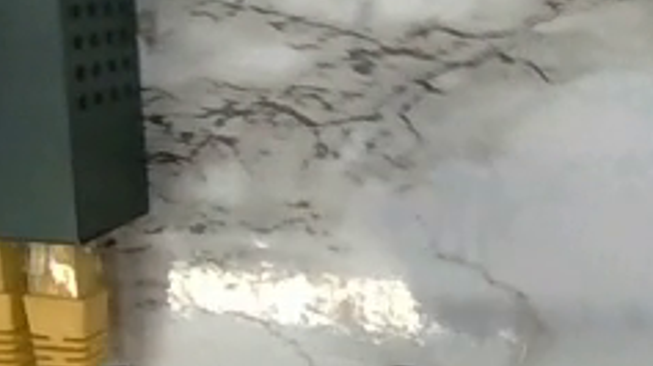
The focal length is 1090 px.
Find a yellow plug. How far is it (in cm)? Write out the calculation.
Position in the image: (64, 282)
Edges: (31, 324), (106, 324)
Span in the image = 106 - 31 = 75 px
Physical span ~ 1.4 cm
Depth = focal length * physical span / span in the image = 1090 * 1.4 / 75 = 20.3 cm
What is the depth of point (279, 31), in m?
0.187
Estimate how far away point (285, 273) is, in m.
0.198
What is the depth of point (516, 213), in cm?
18.0
